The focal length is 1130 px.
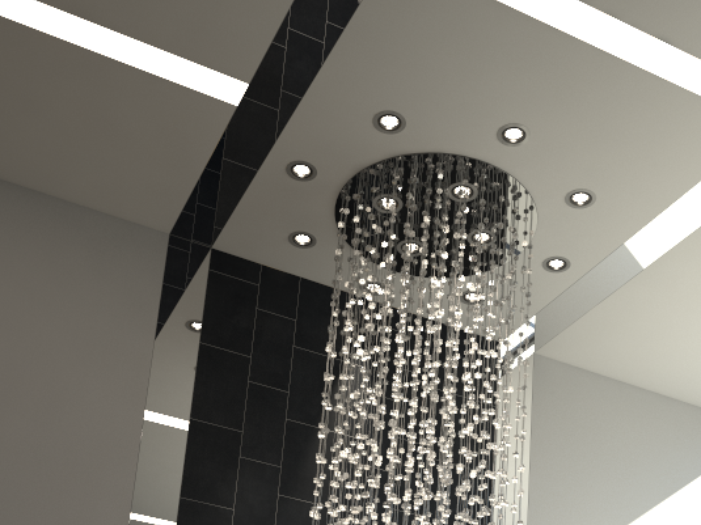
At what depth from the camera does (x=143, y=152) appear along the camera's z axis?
292 inches

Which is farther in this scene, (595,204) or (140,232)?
(140,232)

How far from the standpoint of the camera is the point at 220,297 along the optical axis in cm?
805

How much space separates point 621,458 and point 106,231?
13.9 ft

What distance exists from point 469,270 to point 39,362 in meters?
2.95

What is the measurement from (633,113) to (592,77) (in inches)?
14.3

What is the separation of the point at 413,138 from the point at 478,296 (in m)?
0.98

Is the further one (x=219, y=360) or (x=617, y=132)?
(x=219, y=360)

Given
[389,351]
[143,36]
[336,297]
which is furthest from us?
[389,351]

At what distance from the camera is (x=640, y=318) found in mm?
8482

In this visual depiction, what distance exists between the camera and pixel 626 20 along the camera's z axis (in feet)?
20.5

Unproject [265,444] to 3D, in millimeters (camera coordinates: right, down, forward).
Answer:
(-579, 1183, 7645)

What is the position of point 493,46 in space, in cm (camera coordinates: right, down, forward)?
(74, -106, 646)

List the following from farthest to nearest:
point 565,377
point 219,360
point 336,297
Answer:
1. point 565,377
2. point 219,360
3. point 336,297

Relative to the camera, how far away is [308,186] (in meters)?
7.56

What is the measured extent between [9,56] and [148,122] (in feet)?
2.66

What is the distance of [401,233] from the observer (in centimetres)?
787

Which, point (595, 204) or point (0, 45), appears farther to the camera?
point (595, 204)

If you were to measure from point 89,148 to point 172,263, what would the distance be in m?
0.95

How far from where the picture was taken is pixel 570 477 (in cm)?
861

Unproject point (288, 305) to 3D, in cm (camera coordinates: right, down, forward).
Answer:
(-43, 30, 826)

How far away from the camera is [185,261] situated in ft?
26.5

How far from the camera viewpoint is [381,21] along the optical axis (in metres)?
6.39
